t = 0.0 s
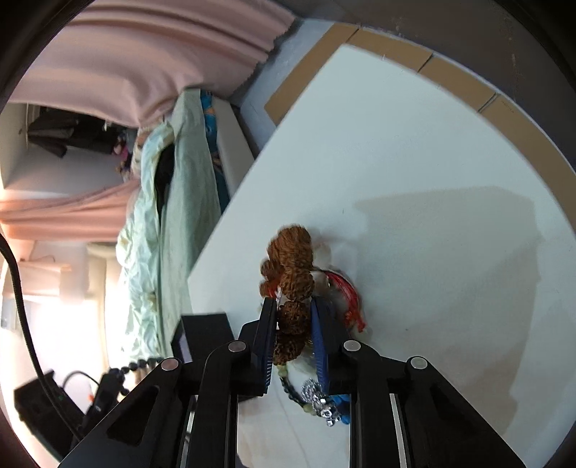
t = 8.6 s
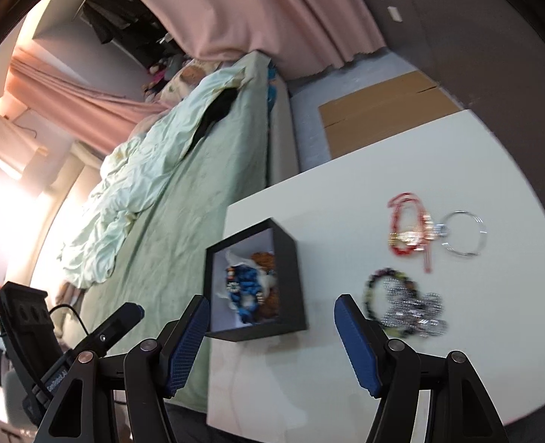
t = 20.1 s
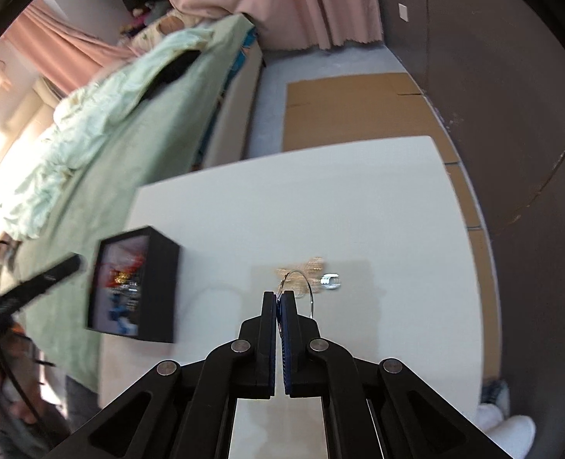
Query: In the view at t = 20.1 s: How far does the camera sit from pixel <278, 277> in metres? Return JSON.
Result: {"answer_m": 0.218}
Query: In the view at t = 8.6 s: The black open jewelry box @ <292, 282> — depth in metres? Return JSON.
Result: {"answer_m": 0.236}
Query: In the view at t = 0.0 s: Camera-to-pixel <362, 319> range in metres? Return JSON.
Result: {"answer_m": 0.124}
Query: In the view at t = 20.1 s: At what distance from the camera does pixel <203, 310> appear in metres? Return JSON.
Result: {"answer_m": 0.224}
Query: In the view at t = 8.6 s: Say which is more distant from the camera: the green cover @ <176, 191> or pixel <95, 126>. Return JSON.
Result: {"answer": "pixel <95, 126>"}
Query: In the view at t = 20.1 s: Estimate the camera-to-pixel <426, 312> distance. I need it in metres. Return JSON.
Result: {"answer_m": 0.161}
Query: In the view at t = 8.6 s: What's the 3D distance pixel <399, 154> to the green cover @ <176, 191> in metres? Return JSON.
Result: {"answer_m": 0.572}
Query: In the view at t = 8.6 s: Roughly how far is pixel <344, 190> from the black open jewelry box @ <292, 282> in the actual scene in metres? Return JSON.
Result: {"answer_m": 0.137}
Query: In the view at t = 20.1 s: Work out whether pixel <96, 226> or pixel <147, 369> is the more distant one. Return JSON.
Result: {"answer": "pixel <96, 226>"}
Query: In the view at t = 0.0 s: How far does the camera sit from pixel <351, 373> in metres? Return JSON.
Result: {"answer_m": 0.065}
